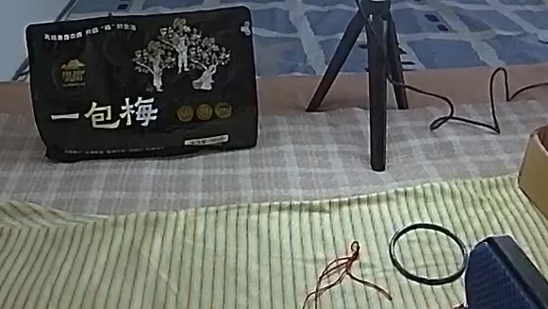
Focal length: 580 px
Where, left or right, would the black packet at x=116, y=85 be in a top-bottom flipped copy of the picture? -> left
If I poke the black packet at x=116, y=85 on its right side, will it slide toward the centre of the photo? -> no
